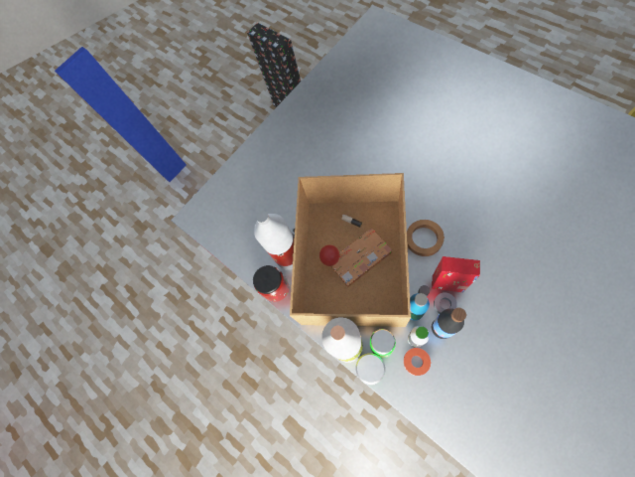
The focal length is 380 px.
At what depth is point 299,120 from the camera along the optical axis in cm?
137.6

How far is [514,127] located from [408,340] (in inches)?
30.94

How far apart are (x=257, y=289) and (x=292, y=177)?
43.5cm

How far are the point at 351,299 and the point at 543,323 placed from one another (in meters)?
0.522

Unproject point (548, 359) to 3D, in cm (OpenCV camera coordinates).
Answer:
(60.7, 31.7, 98.9)

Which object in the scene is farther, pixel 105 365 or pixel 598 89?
pixel 598 89

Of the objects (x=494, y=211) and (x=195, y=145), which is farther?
(x=195, y=145)

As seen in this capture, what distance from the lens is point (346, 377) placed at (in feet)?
5.512

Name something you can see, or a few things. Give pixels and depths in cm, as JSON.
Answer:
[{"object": "bottle", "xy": [275, 238], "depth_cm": 95.4}, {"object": "jar", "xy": [382, 343], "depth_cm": 93.8}]

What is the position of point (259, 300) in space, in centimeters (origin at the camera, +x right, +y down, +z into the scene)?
(-28.7, 30.7, 186.2)

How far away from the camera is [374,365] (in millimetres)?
941

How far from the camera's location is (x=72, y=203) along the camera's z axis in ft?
7.335

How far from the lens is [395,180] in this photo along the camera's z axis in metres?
1.082

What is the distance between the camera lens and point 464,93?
1316 mm

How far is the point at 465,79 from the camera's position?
133.8cm

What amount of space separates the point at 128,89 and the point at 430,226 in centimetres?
230.5

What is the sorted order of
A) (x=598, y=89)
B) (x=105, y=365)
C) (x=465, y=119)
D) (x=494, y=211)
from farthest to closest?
(x=598, y=89) > (x=105, y=365) > (x=465, y=119) > (x=494, y=211)

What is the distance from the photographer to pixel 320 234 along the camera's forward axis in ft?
3.945
